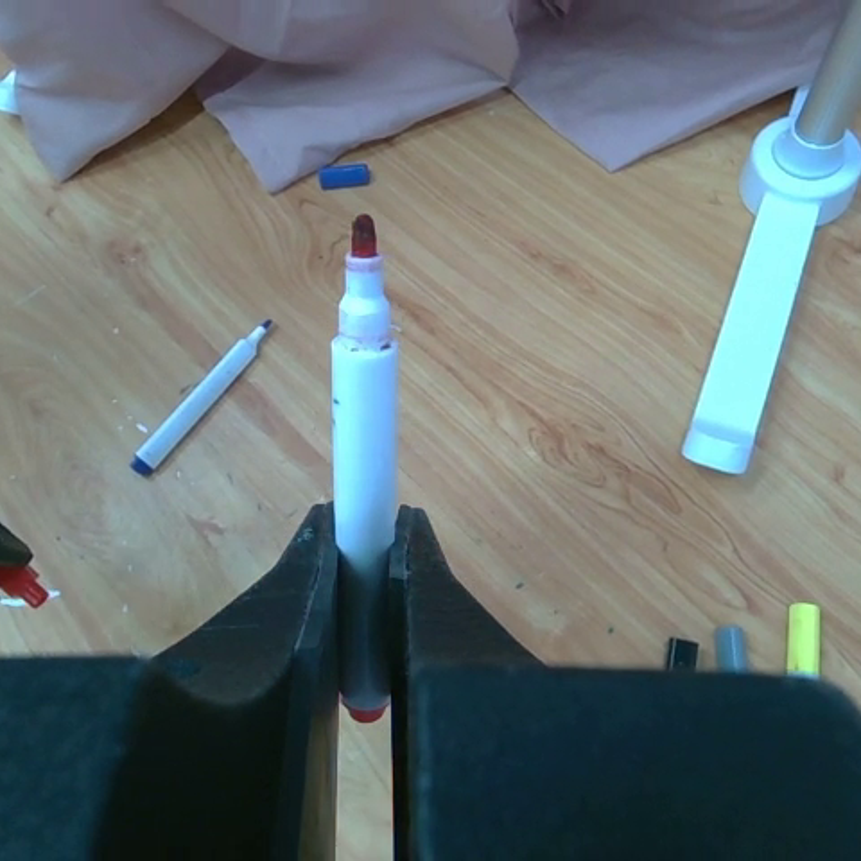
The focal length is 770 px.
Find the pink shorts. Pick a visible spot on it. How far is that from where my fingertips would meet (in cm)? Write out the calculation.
Where the fingertips would meet: pixel (374, 527), depth: about 14.9 cm
Pink shorts: pixel (370, 54), depth: about 48.0 cm
Ahead = object depth - fingertip depth = 48.0 - 14.9 = 33.1 cm
Right of the fingertips: about -1.6 cm
Down from the fingertips: about -25.1 cm
Straight-line distance = sqrt(ahead^2 + right^2 + down^2) = sqrt(33.1^2 + (-1.6)^2 + (-25.1)^2) = 41.6 cm
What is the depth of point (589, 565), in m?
0.367
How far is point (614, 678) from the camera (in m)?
0.033
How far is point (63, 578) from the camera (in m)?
0.404
